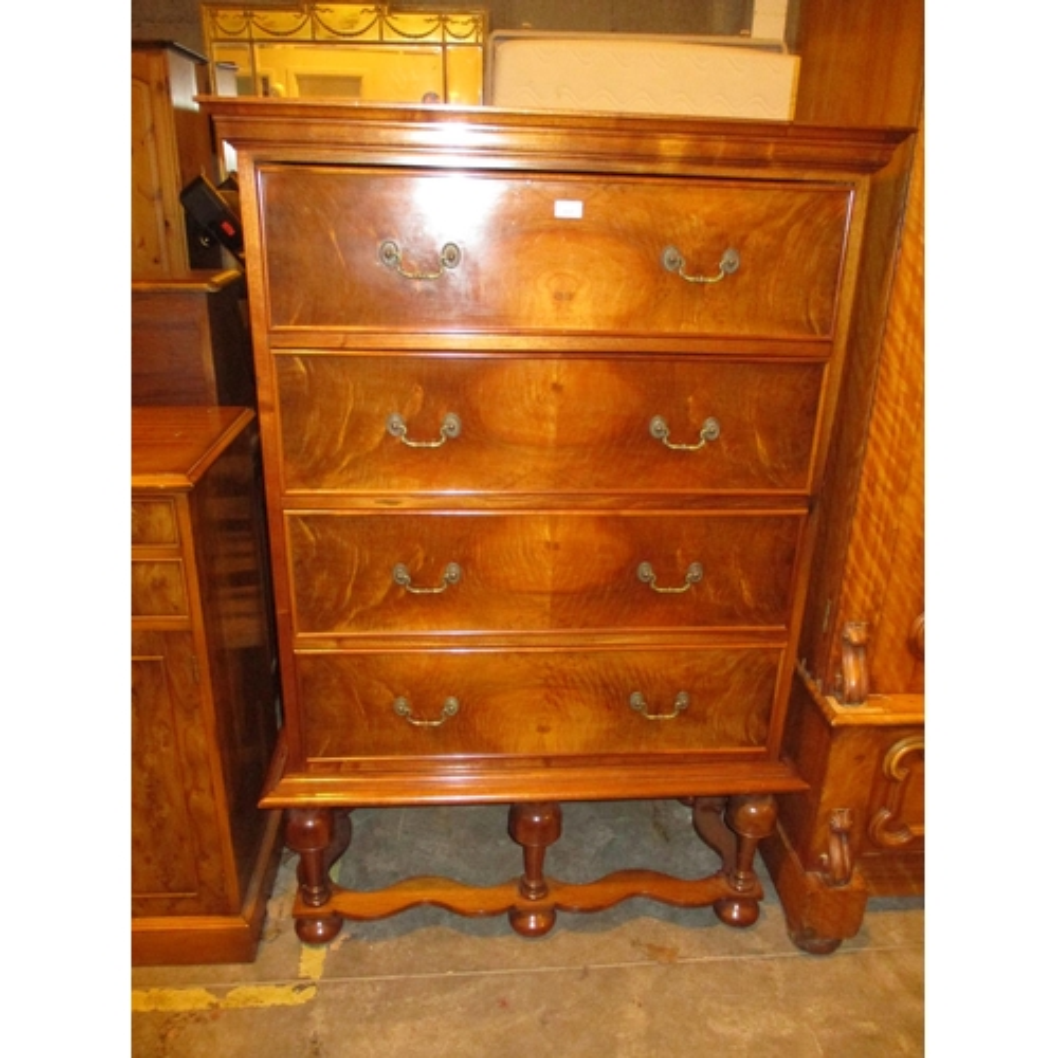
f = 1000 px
The true length of the top drawer seen at 551,254, not its pixel size, is 0.84 m.
The true length of the dark wood furniture seen at 540,468, not its pixel size, is 1.26 m.
The true length of the bottom drawer seen at 536,703, not its pixel size, is 0.80 m.
The dark wood furniture seen at 540,468 measures 0.86 m across.
Between the bottom drawer seen at 536,703 and the top drawer seen at 551,254, the object deeper in the scene is the bottom drawer.
